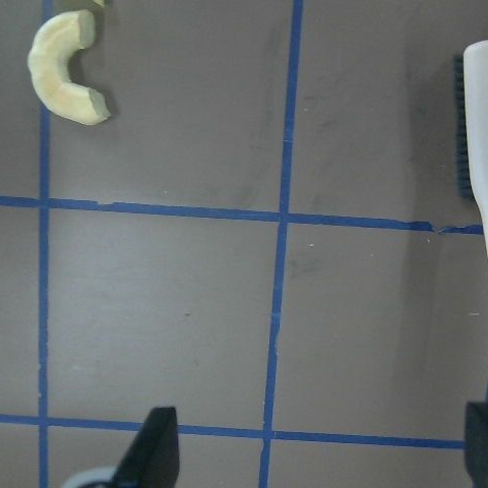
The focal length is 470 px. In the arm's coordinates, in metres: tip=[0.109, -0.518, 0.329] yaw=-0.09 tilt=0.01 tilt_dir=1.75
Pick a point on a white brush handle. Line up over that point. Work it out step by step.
White brush handle: at (486, 63)
Going straight down, the gripper lands at: (297, 273)
Offset right in the picture ≈ 0.169 m
Offset up in the picture ≈ 0.194 m
Picture right, in the arm's axes = (cos(yaw), sin(yaw)) = (cos(-0.09), sin(-0.09)) = (0.996, -0.090)
Picture up, in the arm's axes = (-sin(yaw), cos(yaw)) = (0.090, 0.996)
Move = offset right × picture right + offset up × picture up = 0.169 × (0.996, -0.090) + 0.194 × (0.090, 0.996) = (0.186, 0.178) m
Goal = tip + move = (0.109, -0.518) + (0.186, 0.178) = (0.295, -0.340) m
Length of the move = √(0.186² + 0.178²) = 0.257 m
Lined up to begin with (within 0.02 m)? 0.257 ≥ 0.02, so no
